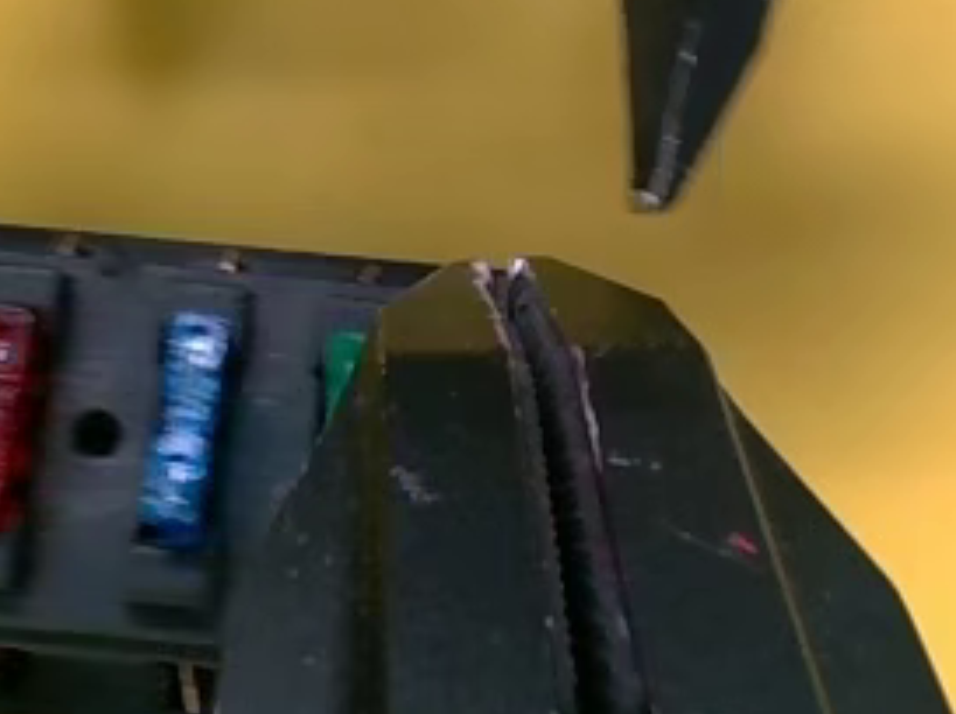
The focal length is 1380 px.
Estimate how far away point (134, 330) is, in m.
0.137
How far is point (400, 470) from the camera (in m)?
0.068
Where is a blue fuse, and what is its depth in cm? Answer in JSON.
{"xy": [197, 337], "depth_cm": 13.3}
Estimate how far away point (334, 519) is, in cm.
6.9
